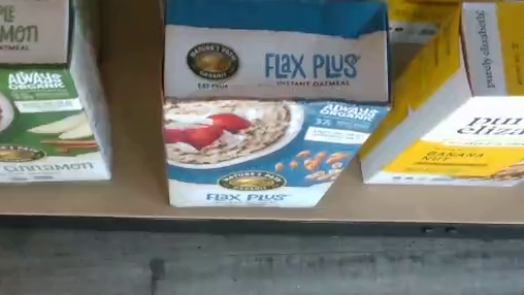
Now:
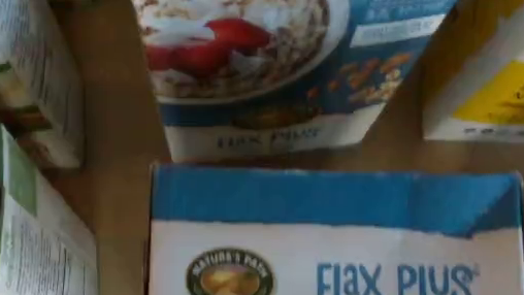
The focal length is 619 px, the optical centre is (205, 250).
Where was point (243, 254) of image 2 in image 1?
[221, 46]
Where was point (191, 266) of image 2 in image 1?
[189, 52]
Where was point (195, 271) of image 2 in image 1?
[192, 55]
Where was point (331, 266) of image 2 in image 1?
[274, 55]
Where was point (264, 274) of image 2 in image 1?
[233, 59]
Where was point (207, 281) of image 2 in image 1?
[199, 61]
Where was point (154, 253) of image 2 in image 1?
[167, 44]
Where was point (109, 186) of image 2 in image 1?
[120, 71]
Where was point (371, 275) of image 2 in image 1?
[298, 61]
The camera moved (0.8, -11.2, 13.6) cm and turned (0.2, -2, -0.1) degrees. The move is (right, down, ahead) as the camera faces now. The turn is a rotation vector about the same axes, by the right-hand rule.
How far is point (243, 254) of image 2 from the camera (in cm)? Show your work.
In image 1: (221, 46)
Lens distortion: small
With the camera's turn undone = (221, 46) rotated by (-0.2, 2, 0.1) degrees = (243, 48)
Disparity in y = 48 - 254 = -206 px
Pixels from centre = 48 - 250 = -202 px
Depth = (focal length * move down - pixels from centre * move ahead) / disparity = (619 * (-11.2) - (-202) * 13.6) / (-206) = (-6932.8 - (-2747.2)) / (-206) = -4185.6 / (-206) = 20.3 cm
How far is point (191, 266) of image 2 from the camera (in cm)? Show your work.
In image 1: (189, 52)
Lens distortion: small
With the camera's turn undone = (189, 52) rotated by (-0.2, 2, 0.1) degrees = (211, 54)
Disparity in y = 54 - 266 = -212 px
Pixels from centre = 54 - 250 = -196 px
Depth = (focal length * move down - pixels from centre * move ahead) / disparity = (619 * (-11.2) - (-196) * 13.6) / (-212) = (-6932.8 - (-2665.6)) / (-212) = -4267.2 / (-212) = 20.1 cm
